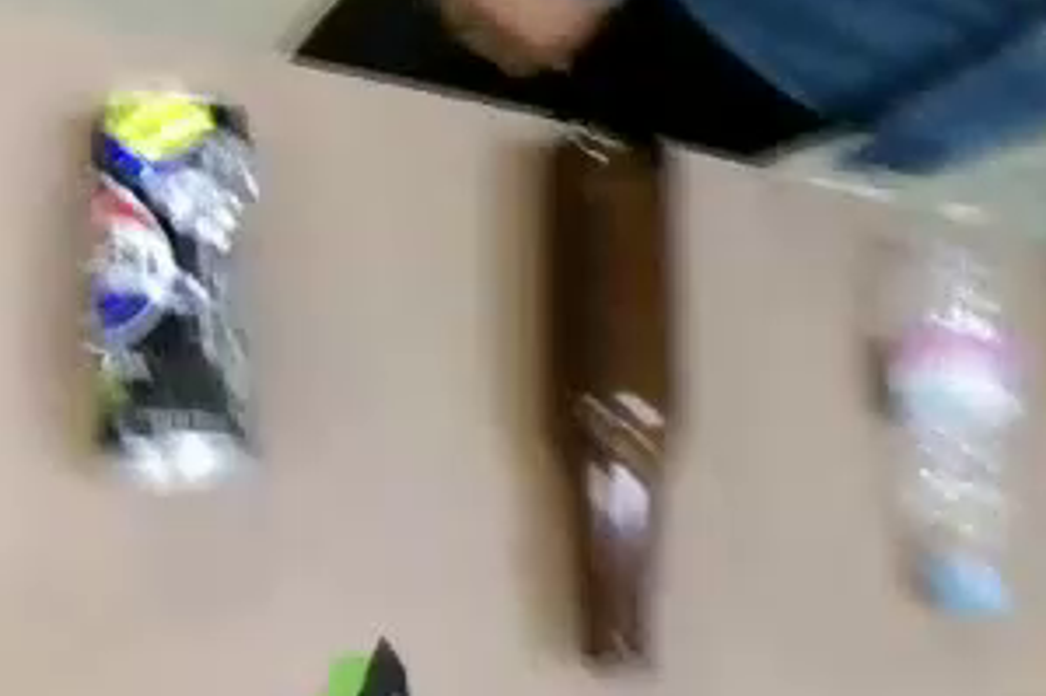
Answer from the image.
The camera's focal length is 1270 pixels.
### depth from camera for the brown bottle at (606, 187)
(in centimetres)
Approximately 45.2 centimetres

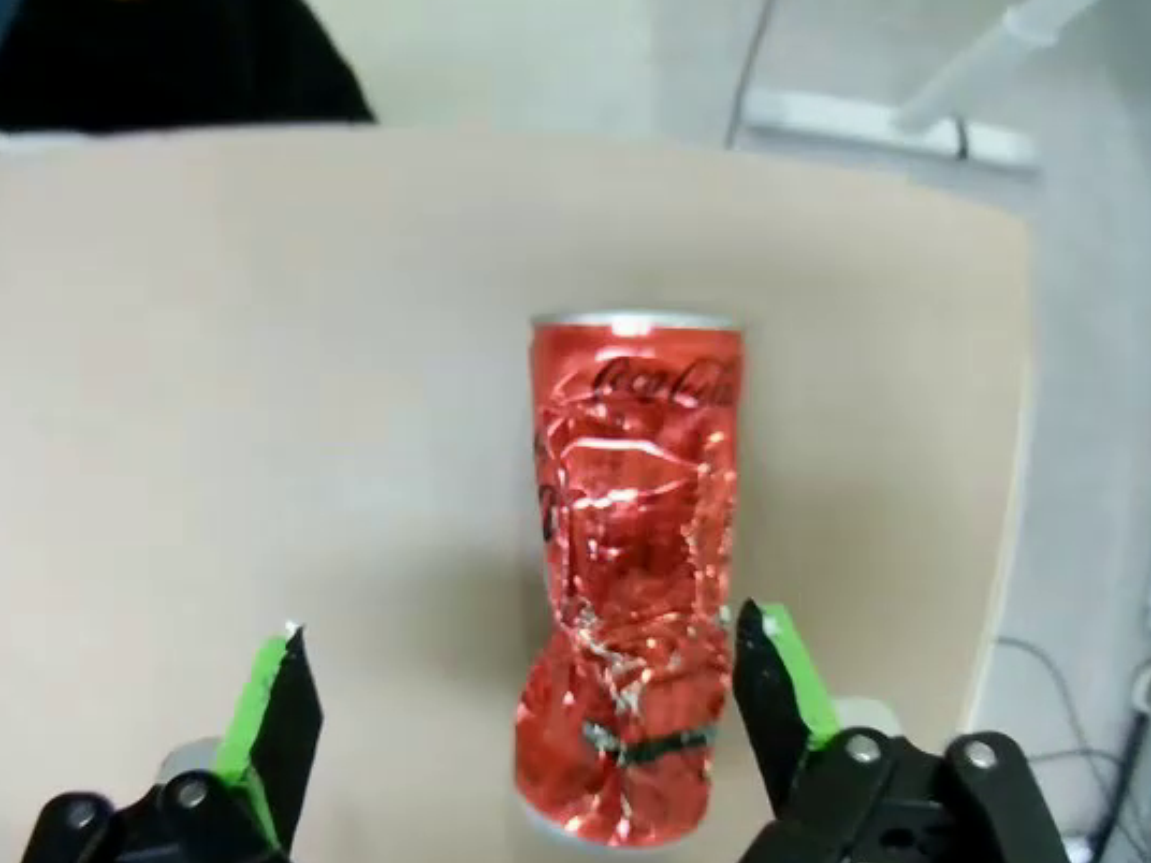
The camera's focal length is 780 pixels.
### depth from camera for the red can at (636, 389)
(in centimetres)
Approximately 16.0 centimetres

